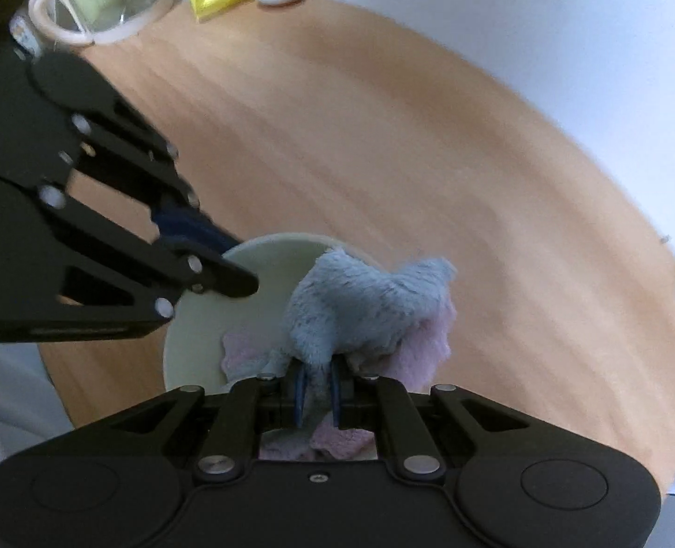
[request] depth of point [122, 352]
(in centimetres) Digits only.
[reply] 21.2
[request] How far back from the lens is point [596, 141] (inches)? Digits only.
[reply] 9.6
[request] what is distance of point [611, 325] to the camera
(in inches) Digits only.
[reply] 8.2
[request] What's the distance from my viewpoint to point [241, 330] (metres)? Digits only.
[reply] 0.165
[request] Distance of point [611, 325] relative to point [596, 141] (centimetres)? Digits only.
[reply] 17.2
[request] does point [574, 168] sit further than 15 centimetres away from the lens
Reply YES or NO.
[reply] YES
